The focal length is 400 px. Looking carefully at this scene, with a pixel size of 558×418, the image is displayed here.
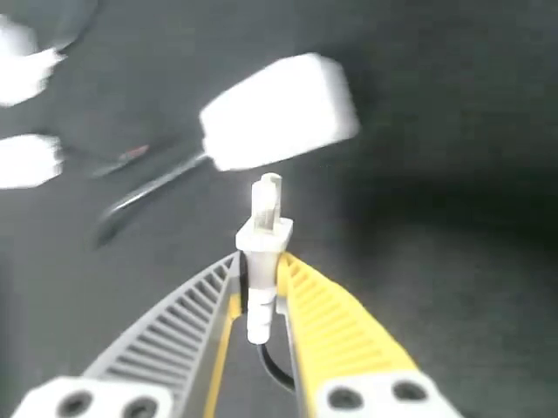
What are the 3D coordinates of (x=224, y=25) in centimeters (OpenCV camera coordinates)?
(-2.0, -8.2, 18.2)

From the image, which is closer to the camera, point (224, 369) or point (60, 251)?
point (224, 369)

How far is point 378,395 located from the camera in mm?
73

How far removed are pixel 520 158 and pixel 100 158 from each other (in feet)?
0.709

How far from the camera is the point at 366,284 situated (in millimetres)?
153

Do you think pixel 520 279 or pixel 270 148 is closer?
pixel 520 279

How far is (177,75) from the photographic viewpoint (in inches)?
7.93

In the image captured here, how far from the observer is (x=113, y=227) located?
9.47 inches

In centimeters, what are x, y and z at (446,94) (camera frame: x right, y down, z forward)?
(5.9, -3.6, 13.2)

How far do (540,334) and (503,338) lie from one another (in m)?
0.011

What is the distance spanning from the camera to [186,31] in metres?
0.196

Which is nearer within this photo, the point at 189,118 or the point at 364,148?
the point at 364,148

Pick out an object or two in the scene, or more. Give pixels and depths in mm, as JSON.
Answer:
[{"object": "white outlet socket", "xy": [280, 111], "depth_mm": 149}, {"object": "white two-prong plug", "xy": [263, 234], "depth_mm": 124}]

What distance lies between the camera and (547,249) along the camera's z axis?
0.393 feet

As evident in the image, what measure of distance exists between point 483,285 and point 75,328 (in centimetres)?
25.4

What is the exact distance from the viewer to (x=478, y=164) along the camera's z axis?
0.129 m

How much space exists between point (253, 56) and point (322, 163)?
58 millimetres

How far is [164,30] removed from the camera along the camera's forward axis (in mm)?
204
